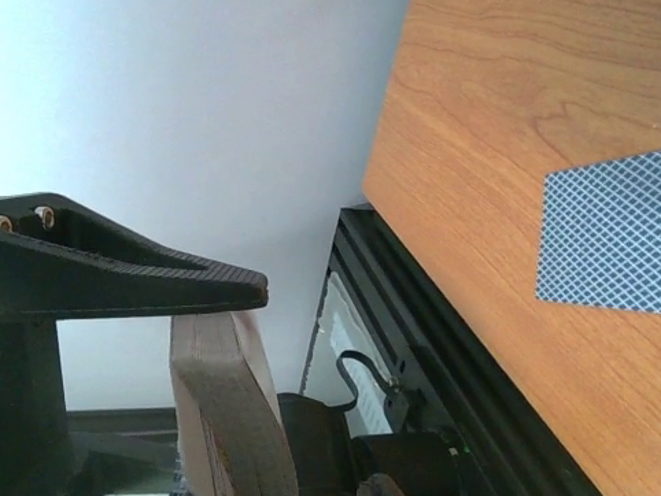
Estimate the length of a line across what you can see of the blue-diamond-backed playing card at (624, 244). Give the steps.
True span ≈ 6.1 cm
Opposite edges: (618, 307), (634, 156)
Apparent span = √((634 − 618)² + (307 − 156)²) = 152 px
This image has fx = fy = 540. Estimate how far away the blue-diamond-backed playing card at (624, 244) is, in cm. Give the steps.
Depth = focal length × true span ÷ apparent span = 540 × 6.1 ÷ 152 = 21.7 cm
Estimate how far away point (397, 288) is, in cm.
44.0
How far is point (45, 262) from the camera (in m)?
0.114
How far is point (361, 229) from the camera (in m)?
0.520
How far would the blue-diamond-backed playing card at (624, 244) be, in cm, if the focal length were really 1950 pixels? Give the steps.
Depth = focal length × true span ÷ apparent span = 1950 × 6.1 ÷ 152 = 78.3 cm
